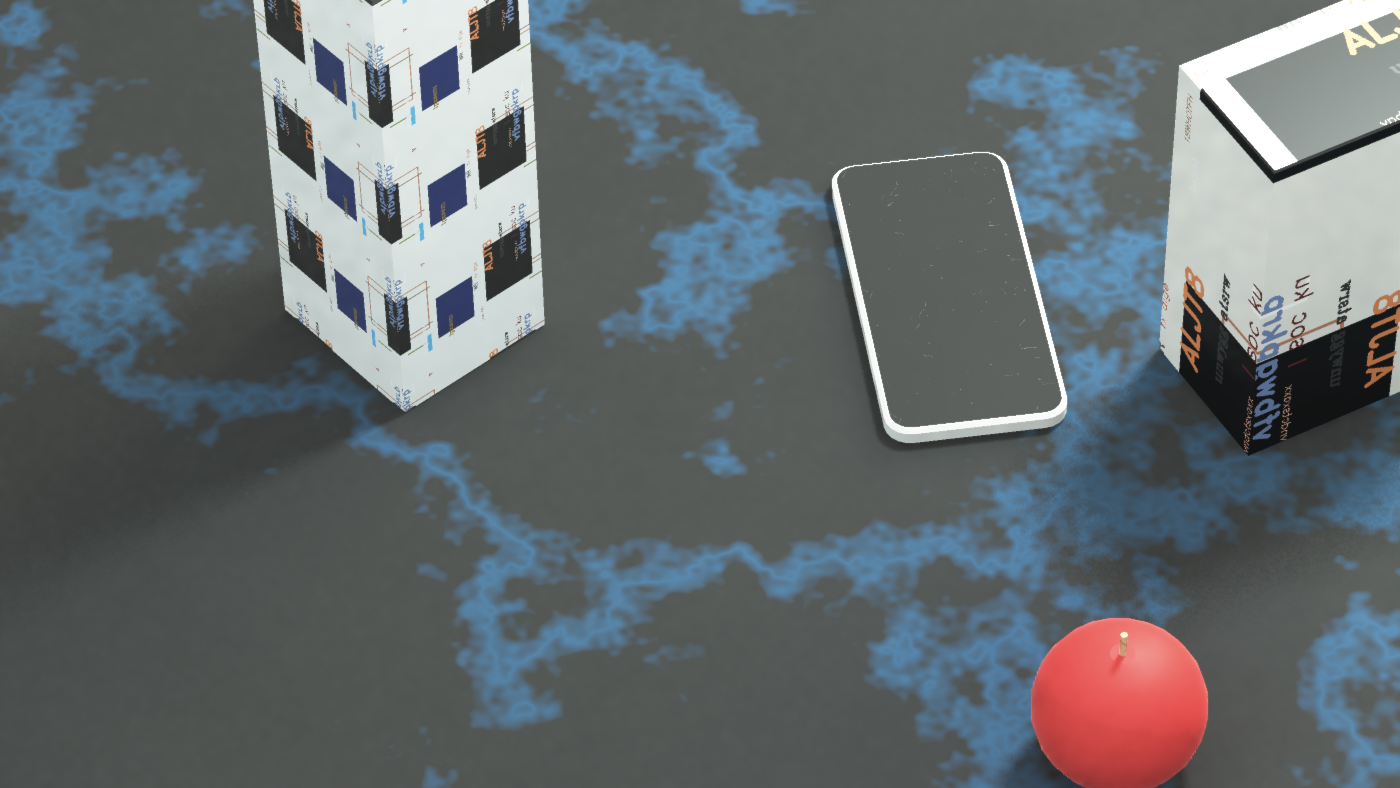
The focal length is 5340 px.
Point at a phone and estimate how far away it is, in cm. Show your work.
Location: (947, 298)
Edge pixels: (859, 316), (1035, 277)
Size in the image = √((1035 - 859)² + (316 - 277)²) = 180 px
Actual size ≈ 7.2 cm
Distance = focal length · actual size / size in the image = 5340 · 7.2 / 180 = 213.6 cm
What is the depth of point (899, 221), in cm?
209.2
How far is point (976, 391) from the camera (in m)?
2.029
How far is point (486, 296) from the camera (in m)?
2.029
